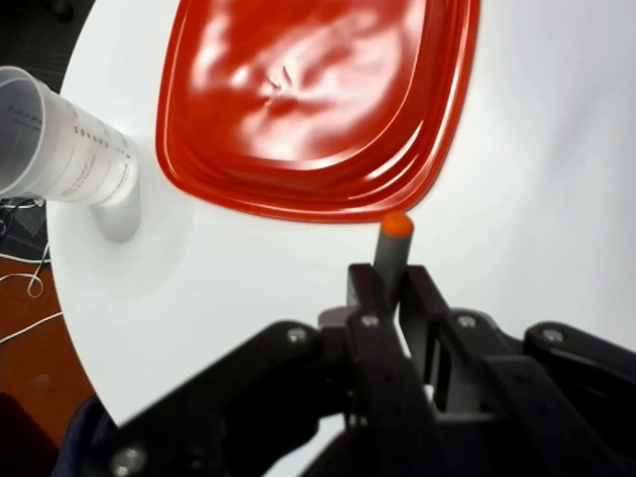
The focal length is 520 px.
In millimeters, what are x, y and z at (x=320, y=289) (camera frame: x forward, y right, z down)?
(372, 1, 37)

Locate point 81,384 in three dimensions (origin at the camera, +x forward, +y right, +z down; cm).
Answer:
(133.2, -62.2, 38.6)

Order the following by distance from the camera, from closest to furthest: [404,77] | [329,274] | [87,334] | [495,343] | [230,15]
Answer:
[495,343] → [404,77] → [329,274] → [230,15] → [87,334]

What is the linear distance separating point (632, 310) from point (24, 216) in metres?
1.563

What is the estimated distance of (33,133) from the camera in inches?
16.01

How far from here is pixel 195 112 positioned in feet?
1.310

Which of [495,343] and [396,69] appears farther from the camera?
[396,69]

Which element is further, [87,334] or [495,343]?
[87,334]

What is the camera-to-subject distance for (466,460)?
0.086m

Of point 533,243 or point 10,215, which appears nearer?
point 533,243

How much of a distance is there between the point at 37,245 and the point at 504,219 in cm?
143.5

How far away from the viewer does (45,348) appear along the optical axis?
1390 mm

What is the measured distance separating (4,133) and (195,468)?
1.300 ft

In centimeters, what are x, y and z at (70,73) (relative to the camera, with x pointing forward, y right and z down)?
(48.4, -23.6, -15.7)

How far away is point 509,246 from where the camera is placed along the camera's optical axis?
1.089 feet

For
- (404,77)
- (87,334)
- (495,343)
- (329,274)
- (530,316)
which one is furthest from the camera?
(87,334)

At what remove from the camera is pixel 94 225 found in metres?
0.450

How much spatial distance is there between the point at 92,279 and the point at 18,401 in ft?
4.000

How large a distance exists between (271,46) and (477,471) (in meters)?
0.352

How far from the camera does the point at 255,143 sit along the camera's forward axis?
378 millimetres

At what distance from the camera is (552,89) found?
33.4 cm

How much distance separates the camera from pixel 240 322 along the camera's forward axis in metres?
0.391

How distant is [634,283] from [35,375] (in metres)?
1.491
